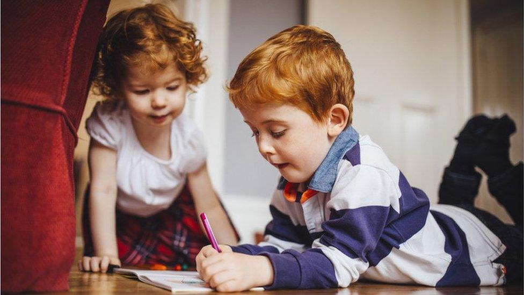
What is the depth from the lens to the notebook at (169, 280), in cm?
77.6
